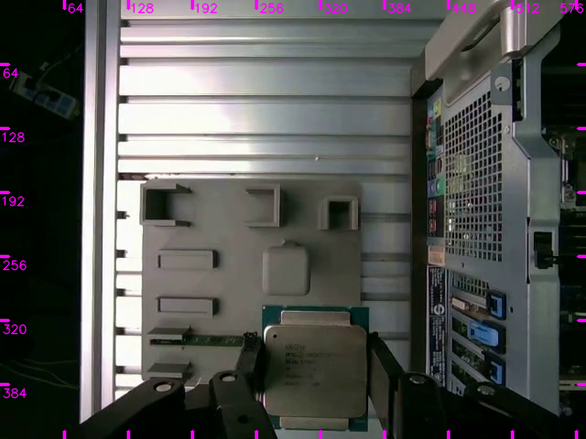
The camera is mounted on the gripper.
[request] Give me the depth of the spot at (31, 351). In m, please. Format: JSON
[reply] {"result_m": 1.212}
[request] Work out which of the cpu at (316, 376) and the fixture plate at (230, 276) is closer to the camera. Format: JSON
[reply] {"result": "cpu"}
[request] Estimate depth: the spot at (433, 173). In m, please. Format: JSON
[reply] {"result_m": 0.330}
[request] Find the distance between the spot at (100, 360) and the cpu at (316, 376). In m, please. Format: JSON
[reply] {"result_m": 0.317}
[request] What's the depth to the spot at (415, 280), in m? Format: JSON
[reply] {"result_m": 0.345}
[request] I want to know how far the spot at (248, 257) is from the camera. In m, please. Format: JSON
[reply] {"result_m": 0.360}
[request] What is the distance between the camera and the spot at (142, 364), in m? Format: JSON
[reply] {"result_m": 0.363}
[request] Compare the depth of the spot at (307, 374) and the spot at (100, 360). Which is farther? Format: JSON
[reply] {"result": "spot at (100, 360)"}
